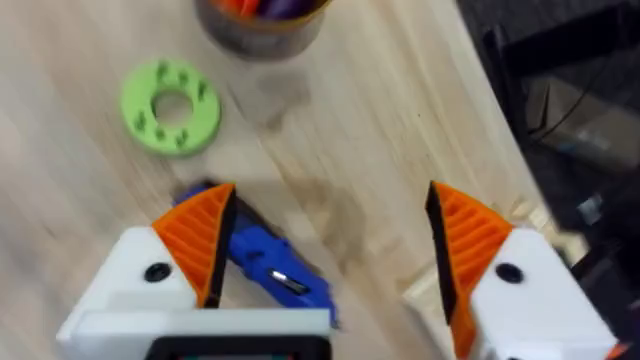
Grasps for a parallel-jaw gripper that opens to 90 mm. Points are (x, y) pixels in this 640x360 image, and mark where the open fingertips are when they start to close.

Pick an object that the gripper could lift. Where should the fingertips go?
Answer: [[122, 128], [220, 138]]

